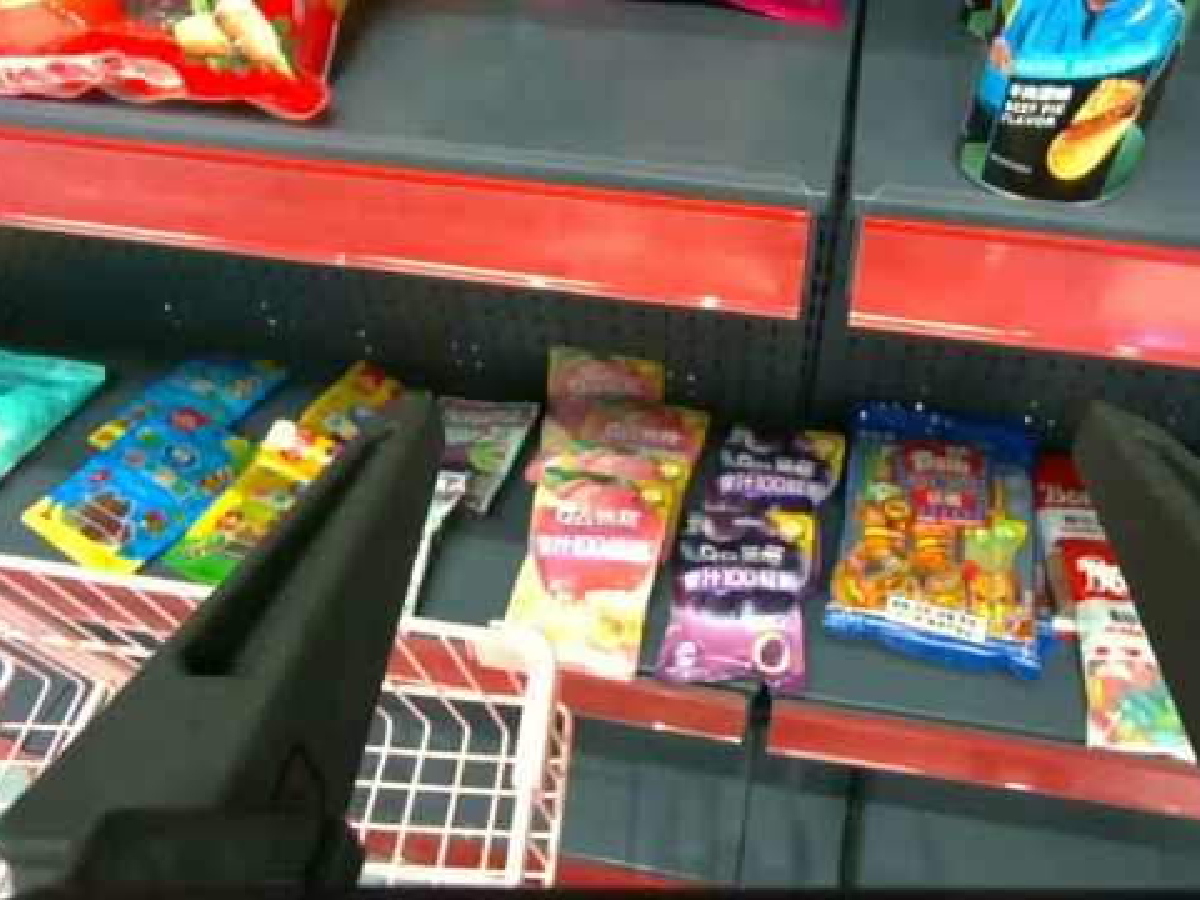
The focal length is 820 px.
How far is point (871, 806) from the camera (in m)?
0.93
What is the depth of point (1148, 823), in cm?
92.5
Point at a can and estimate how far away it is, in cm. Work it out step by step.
Position in the image: (1081, 61)
Endpoints: (980, 67), (1154, 110)
Span in pixels = √((1154 - 980)² + (110 - 67)²) = 179 px
True span ≈ 6.0 cm
Distance from the camera = focal length · true span / span in pixels = 820 · 6.0 / 179 = 27.5 cm
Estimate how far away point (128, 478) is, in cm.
73.7
